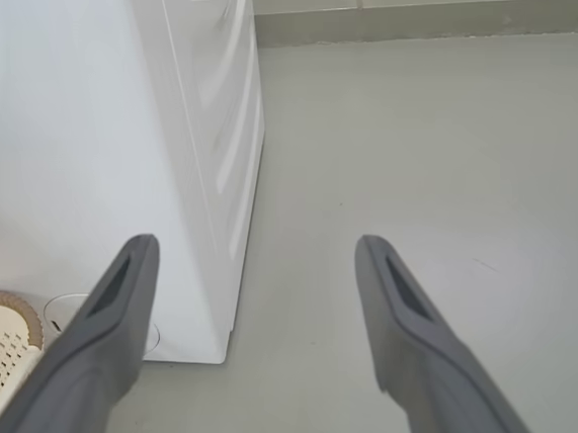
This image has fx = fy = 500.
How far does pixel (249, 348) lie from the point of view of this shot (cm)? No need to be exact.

Roughly 48 centimeters.

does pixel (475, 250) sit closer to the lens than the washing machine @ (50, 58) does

no

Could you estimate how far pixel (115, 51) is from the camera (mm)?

238 millimeters, roughly.

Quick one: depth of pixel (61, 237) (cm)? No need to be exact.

It's roughly 34 centimeters from the lens.

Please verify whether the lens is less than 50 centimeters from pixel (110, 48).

yes

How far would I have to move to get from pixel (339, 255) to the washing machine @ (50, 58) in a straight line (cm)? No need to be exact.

About 38 centimeters apart.

